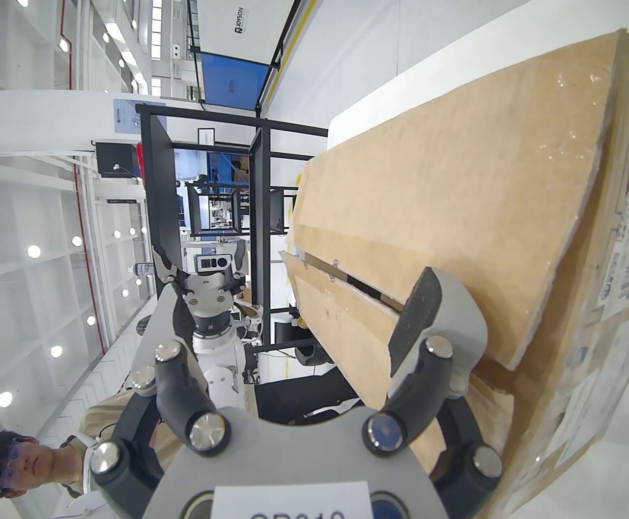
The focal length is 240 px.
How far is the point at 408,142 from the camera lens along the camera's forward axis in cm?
13.6

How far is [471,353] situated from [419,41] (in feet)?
5.080

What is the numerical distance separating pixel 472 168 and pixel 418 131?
4.7cm

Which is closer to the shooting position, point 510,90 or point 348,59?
point 510,90

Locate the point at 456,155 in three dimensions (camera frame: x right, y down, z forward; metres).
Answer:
(0.066, -0.046, 0.106)

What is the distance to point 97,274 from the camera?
15.146ft

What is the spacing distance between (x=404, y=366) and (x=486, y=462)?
0.104 feet

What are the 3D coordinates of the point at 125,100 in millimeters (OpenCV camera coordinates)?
(-2422, -2032, 2955)

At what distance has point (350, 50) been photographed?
5.331 ft

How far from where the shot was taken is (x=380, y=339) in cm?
17.1

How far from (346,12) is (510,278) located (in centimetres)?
237.7

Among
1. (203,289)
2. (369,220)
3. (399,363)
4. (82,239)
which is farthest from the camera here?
(82,239)

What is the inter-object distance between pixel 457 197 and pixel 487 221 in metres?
0.019

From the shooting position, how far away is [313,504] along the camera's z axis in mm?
50

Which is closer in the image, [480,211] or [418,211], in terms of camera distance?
[480,211]

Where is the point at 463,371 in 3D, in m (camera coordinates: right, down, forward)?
(0.048, 0.037, 0.074)

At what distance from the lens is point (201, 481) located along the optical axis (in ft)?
0.176

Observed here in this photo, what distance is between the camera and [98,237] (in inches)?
179.87

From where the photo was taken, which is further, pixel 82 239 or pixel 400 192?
pixel 82 239

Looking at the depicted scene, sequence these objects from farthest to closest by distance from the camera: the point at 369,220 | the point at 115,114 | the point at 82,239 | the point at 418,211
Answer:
the point at 82,239 → the point at 115,114 → the point at 369,220 → the point at 418,211

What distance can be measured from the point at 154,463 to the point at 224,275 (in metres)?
0.318

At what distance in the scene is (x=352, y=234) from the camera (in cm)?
18.7

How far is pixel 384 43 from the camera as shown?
131.3 centimetres
